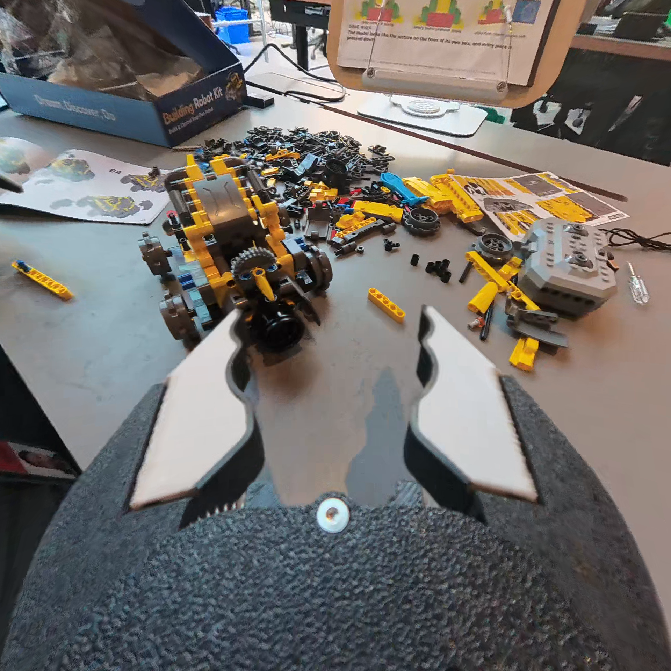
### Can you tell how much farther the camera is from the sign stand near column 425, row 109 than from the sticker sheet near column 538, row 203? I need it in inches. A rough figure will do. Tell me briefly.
7 inches more distance.

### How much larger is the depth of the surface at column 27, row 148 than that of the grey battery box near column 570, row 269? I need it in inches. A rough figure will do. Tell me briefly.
By about 5 inches.

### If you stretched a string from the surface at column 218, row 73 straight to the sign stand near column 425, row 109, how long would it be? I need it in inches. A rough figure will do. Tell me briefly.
Somewhere around 14 inches.

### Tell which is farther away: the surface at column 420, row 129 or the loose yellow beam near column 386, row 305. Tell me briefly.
The surface at column 420, row 129.

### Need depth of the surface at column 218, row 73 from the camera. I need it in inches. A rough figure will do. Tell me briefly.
Estimated at 18 inches.

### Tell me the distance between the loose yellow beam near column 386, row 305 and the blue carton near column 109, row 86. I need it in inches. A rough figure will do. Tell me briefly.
Approximately 21 inches.

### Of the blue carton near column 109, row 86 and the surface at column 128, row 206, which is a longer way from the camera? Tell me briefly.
That would be the blue carton near column 109, row 86.

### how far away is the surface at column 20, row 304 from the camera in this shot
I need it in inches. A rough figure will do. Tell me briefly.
9 inches.

